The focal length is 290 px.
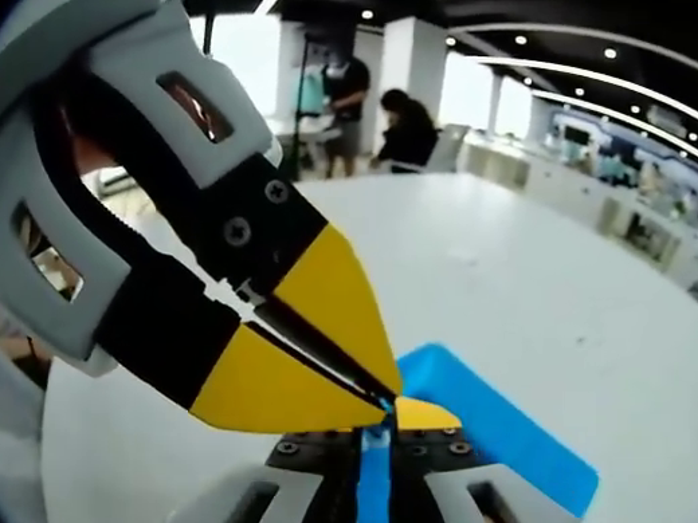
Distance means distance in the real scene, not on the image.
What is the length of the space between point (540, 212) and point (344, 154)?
1816 millimetres

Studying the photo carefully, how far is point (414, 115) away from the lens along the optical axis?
150.9 cm

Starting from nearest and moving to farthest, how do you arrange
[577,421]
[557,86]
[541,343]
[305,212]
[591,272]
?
[305,212] < [577,421] < [541,343] < [591,272] < [557,86]

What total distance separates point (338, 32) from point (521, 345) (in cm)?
181.6

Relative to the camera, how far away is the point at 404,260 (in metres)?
0.404

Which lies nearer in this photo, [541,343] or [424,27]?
[541,343]

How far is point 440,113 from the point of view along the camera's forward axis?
336.1cm

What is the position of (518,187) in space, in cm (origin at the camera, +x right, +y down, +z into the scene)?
(159.9, -71.0, 228.9)

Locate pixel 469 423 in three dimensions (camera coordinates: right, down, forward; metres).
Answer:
(0.087, 0.122, 0.174)

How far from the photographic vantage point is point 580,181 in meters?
1.588

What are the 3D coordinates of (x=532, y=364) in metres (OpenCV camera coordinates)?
(0.188, 0.109, 0.237)

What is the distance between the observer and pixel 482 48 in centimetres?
288.4

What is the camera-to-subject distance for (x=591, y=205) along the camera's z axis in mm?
1541

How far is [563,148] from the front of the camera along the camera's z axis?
9.751 ft

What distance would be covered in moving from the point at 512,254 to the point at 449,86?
153.00 inches

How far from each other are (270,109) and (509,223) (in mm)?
3235

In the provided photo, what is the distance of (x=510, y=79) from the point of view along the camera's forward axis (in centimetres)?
343.9

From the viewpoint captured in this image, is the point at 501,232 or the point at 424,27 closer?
the point at 501,232

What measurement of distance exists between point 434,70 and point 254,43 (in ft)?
7.203

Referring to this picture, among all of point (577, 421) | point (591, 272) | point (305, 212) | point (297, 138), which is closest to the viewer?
point (305, 212)

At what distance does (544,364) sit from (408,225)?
1.116 ft

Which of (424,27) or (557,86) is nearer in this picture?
(424,27)

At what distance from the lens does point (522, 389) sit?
212mm
